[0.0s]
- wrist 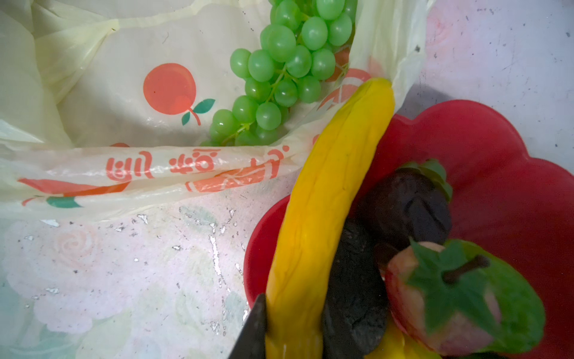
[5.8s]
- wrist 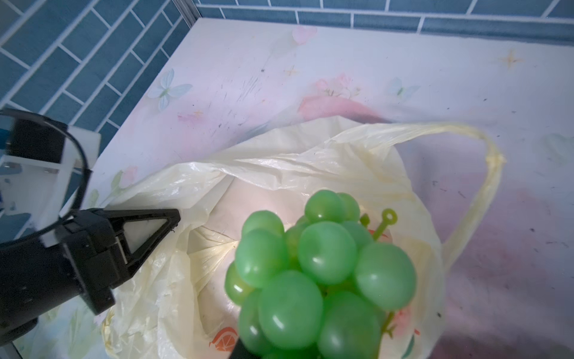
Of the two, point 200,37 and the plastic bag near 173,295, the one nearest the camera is the plastic bag near 173,295.
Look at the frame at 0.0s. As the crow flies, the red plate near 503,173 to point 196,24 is 28.1 centimeters.
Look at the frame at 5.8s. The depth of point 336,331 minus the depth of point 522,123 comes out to -19.4 centimeters.
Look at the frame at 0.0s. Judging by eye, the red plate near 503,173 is 15.4 centimeters from the camera.
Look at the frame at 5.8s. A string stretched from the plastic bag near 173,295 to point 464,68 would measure 49.2 centimeters.
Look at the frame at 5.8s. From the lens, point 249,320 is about 7.3 centimeters away.
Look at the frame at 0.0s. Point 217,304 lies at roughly 17.7 centimeters from the camera.
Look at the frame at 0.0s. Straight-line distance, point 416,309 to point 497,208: 13.6 centimeters.
